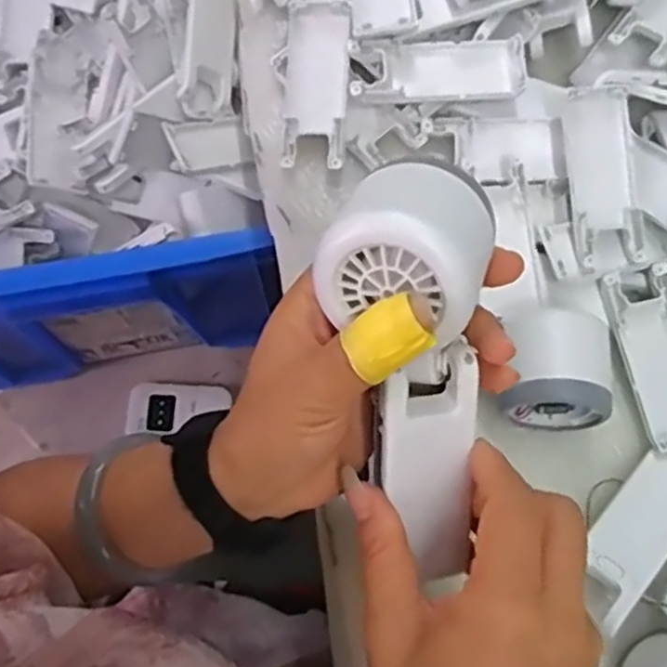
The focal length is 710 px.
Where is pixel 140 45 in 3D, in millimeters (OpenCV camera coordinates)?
(-133, -199, 504)

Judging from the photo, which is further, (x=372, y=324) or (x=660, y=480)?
(x=660, y=480)

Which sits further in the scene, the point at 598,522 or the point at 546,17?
the point at 546,17

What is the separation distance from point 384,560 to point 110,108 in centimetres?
39.1

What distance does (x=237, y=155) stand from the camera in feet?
1.667

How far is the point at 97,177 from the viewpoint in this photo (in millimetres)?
511

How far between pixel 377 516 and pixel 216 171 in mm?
309

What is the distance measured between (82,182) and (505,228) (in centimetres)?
29.2

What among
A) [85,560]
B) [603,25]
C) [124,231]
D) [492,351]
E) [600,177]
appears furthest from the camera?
[124,231]

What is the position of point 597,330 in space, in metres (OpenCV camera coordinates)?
(0.143, -0.002, 0.380)

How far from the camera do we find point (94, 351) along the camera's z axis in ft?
2.132

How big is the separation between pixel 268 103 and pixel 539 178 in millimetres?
177

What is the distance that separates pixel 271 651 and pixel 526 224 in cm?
31.0

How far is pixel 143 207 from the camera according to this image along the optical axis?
1.743ft

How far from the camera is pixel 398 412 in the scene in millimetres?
271

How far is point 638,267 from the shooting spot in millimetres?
412

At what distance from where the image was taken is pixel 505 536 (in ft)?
0.782

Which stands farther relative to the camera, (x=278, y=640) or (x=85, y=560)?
(x=278, y=640)

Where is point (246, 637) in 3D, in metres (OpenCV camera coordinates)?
(-0.056, 0.198, 0.458)

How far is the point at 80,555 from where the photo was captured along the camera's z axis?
0.347m

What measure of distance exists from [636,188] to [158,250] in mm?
309

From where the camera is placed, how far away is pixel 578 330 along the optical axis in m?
0.374

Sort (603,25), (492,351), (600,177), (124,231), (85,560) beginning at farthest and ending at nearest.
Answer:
(124,231) > (603,25) > (600,177) > (85,560) > (492,351)
